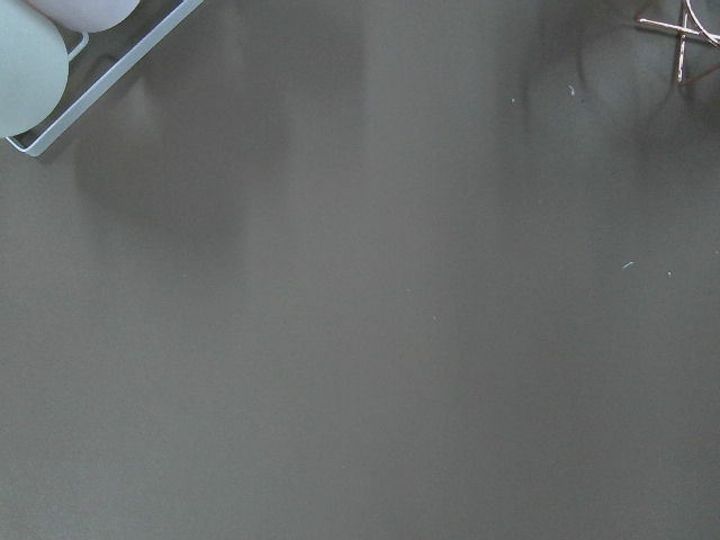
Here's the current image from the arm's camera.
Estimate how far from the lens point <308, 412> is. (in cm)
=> Approximately 36.7 centimeters.
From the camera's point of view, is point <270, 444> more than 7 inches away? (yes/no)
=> Yes.
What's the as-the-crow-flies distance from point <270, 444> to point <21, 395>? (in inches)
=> Approximately 6.7 inches.
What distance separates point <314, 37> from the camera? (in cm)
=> Approximately 37.5 centimeters.
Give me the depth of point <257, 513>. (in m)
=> Approximately 0.362 meters.
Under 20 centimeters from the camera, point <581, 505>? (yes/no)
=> No.
